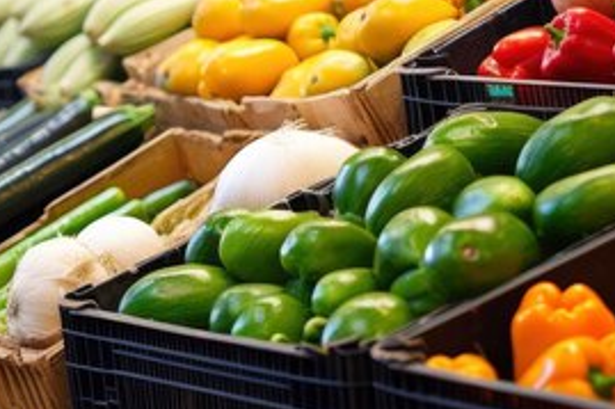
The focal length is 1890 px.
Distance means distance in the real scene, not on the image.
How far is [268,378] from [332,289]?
0.48ft

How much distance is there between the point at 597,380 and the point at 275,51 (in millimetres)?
1601

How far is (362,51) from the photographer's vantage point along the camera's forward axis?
3287mm

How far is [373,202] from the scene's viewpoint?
2.41 meters

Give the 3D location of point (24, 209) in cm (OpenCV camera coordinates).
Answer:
(-49, 1, 327)

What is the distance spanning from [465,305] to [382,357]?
15 cm

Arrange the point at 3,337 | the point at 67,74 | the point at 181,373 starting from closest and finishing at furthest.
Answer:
the point at 181,373
the point at 3,337
the point at 67,74

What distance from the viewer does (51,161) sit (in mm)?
3313

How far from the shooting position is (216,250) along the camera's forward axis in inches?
102

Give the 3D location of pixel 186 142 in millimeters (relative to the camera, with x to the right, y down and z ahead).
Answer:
(-215, -110, 3357)

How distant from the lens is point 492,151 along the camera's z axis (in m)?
2.49

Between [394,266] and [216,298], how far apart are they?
27 cm

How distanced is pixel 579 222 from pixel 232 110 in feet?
3.89

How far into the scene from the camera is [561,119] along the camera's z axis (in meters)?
2.36

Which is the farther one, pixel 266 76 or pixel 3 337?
pixel 266 76

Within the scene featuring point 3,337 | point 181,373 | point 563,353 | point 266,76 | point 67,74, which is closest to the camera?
point 563,353

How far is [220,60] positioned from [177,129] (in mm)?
154

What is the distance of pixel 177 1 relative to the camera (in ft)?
12.9

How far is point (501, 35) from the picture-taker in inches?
120

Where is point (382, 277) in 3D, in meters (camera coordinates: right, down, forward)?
(0.09, 0.09, 2.30)

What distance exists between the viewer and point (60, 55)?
4.08m

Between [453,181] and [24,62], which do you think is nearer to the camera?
[453,181]
